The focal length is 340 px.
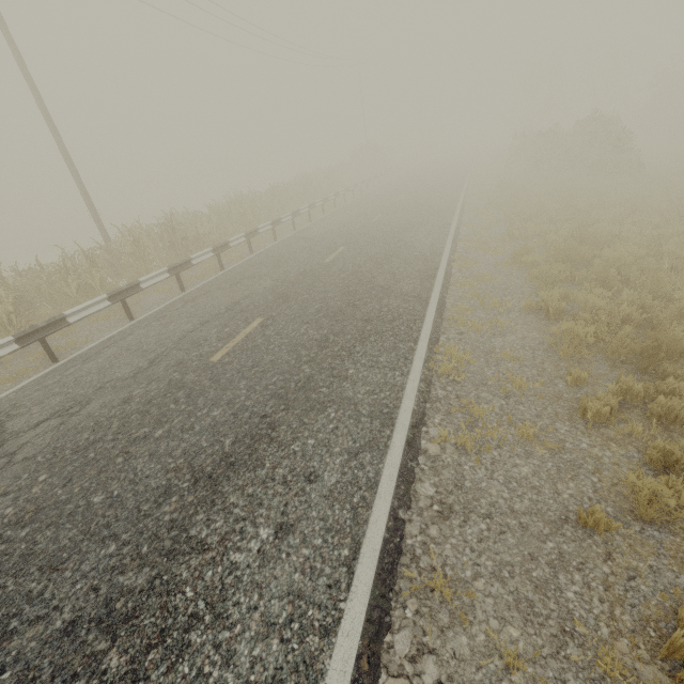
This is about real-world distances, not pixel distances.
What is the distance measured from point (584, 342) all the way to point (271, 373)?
498 centimetres

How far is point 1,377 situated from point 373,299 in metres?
8.20

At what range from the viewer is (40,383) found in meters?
6.50

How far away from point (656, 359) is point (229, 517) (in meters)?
5.95

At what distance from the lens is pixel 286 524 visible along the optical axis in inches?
136

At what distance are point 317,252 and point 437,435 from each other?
9.04 metres

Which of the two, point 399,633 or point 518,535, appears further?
point 518,535

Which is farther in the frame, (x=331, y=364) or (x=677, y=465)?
(x=331, y=364)

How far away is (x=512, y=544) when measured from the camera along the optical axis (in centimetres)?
324

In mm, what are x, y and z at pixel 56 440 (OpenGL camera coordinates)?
(-4059, -1404, -4855)

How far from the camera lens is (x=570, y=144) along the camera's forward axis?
22125 mm

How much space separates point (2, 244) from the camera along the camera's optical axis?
100 feet

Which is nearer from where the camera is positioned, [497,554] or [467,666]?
[467,666]

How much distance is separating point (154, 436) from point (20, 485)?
5.00 feet

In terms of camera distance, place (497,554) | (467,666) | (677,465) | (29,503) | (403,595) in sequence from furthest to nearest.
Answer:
(29,503) > (677,465) > (497,554) > (403,595) > (467,666)

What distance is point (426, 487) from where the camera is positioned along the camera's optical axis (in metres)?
3.83

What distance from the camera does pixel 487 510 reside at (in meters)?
3.56

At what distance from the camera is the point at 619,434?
4.18 m

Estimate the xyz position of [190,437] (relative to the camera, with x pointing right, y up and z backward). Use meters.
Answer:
(-2.03, -1.29, -4.60)

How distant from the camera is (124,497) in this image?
3867 millimetres

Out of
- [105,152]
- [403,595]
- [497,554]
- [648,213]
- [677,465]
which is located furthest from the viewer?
[105,152]
